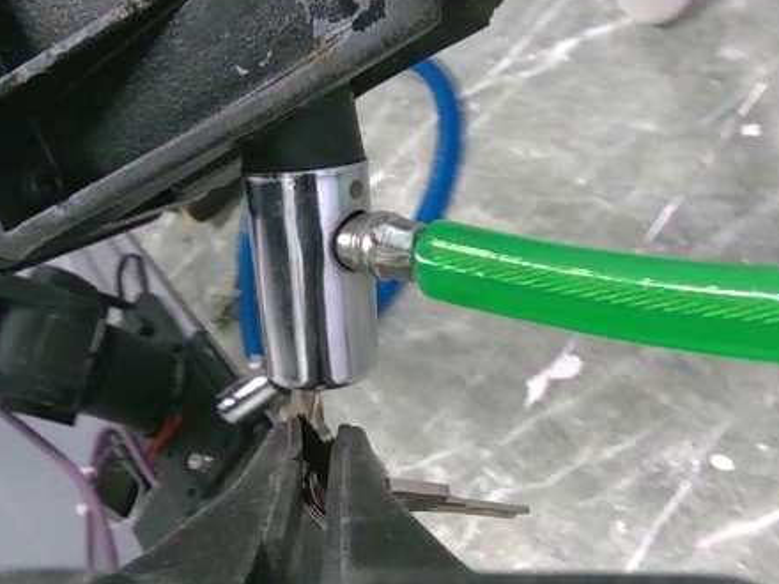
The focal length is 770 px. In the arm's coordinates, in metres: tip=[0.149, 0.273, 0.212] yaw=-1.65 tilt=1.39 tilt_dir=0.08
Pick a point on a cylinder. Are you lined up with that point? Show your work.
Cylinder: at (319, 315)
Where the gripper would land if lowered vertically: (702, 573)
Error right in the picture ≈ 0.017 m, ignoring height (the point only appears left of the landing spot because of the viewpoint)
Error up in the picture ≈ 0.013 m
Picture right, in the arm's axes = (cos(yaw), sin(yaw)) = (cos(-1.65), sin(-1.65)) = (-0.079, -0.997)
Picture up, in the arm's axes = (-sin(yaw), cos(yaw)) = (0.997, -0.079)
Move = error right × picture right + error up × picture up = 0.017 × (-0.079, -0.997) + 0.013 × (0.997, -0.079) = (0.012, -0.018) m
Target = tip + move = (0.149, 0.273) + (0.012, -0.018) = (0.161, 0.255) m
Distance to move = √(0.012² + (-0.018)²) = 0.022 m
Lined up (within 0.02 m)? 0.022 ≥ 0.02, so no
